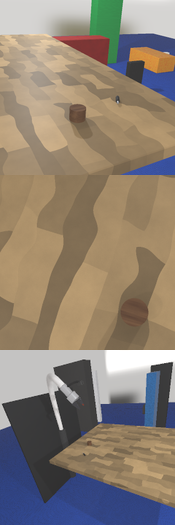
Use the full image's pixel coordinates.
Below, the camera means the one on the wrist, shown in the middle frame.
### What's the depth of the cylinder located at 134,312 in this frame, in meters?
0.433 m

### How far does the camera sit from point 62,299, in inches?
18.8 in

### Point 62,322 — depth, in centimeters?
47.2 cm

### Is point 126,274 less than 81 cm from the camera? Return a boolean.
True

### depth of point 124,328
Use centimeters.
46.0 cm

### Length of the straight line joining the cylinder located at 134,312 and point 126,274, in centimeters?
6.3 cm

